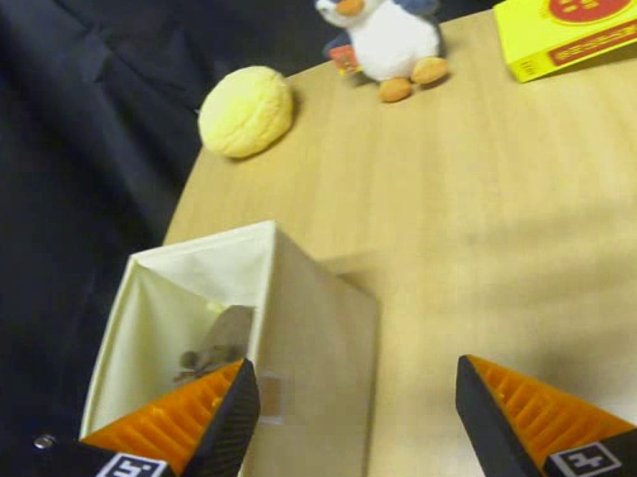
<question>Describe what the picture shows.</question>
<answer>A gripper with orange fingers is over a light wooden table holding an open cream bin with something grayish-brown inside, a yellow ball-like object, a plush penguin and a yellow and red box, with dark fabric behind.</answer>
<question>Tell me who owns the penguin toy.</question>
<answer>Can't tell from the photo.</answer>
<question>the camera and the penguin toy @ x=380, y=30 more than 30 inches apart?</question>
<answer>No.</answer>
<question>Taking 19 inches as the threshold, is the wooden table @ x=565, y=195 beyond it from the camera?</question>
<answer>No.</answer>
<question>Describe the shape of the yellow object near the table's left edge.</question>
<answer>It is round, like a ball.</answer>
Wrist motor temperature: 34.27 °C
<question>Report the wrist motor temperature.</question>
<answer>The wrist motor temperature is 34.27 °C.</answer>
